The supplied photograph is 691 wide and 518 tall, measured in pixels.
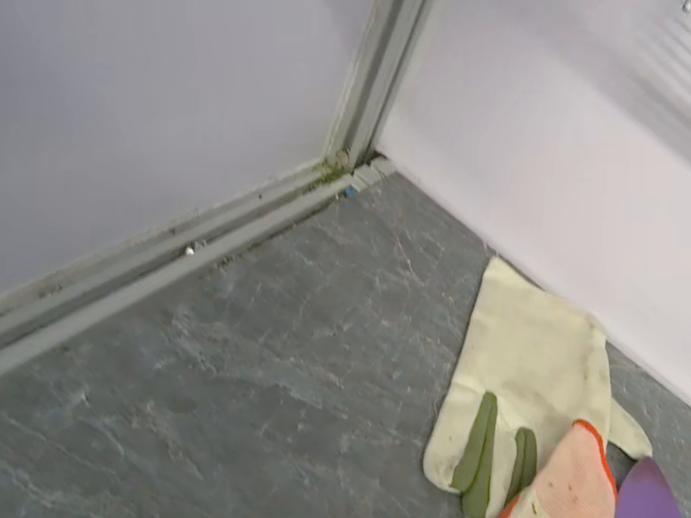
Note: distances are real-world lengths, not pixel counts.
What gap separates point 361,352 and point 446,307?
0.320ft

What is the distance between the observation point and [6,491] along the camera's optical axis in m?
0.290

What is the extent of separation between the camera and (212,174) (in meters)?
0.473

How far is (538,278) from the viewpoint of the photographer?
54.4 cm

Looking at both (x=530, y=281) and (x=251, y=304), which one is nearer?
(x=251, y=304)

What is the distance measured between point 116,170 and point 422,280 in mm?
215

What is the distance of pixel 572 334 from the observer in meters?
0.468

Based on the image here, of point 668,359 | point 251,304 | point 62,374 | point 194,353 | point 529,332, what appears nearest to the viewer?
point 62,374

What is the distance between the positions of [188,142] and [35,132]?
0.337ft

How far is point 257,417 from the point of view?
34.6 cm

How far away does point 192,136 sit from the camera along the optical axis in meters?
0.429

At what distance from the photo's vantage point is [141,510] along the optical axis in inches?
11.60

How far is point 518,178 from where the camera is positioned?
536mm

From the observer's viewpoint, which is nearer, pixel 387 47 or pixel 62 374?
pixel 62 374

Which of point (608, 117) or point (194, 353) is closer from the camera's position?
point (194, 353)

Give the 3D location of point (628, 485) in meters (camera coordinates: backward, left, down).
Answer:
(-0.363, -0.204, 0.156)

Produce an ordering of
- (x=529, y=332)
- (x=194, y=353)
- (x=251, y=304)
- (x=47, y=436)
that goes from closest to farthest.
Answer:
(x=47, y=436) < (x=194, y=353) < (x=251, y=304) < (x=529, y=332)

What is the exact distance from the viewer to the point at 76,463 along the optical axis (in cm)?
30.5

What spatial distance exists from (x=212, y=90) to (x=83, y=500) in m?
0.241

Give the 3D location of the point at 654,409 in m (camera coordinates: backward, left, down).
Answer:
(-0.456, -0.280, 0.128)

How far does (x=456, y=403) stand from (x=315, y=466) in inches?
4.17

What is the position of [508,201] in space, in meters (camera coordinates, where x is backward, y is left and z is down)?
(-0.549, -0.160, -0.054)

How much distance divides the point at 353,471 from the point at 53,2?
0.817 feet
